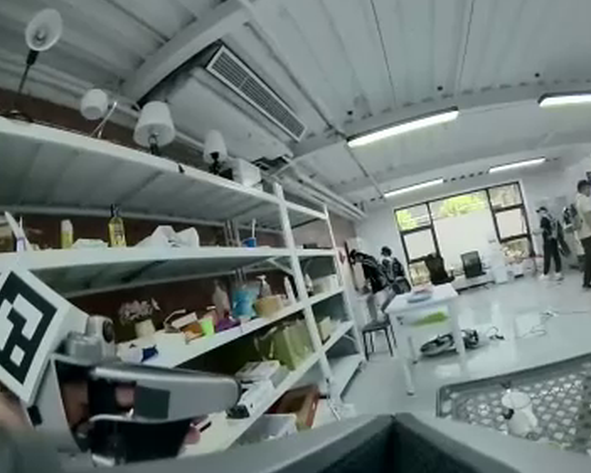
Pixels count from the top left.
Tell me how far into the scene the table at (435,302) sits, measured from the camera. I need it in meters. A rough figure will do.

about 1.69 m

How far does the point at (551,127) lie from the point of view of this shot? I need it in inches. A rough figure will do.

about 110 in

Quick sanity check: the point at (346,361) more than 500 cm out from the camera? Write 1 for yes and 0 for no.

0

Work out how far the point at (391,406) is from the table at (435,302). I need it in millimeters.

about 949 mm

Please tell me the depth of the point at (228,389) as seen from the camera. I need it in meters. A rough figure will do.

about 0.17 m

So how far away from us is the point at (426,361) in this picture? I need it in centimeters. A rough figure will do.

about 223 cm

